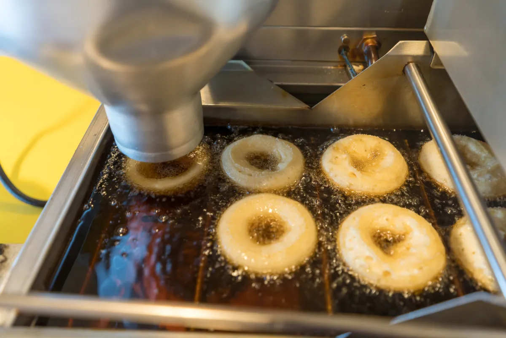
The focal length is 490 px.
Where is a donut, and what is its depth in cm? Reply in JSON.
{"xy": [391, 248], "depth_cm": 37.4}
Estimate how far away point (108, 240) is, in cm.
37.3
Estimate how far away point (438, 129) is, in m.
0.355
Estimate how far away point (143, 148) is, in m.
0.334
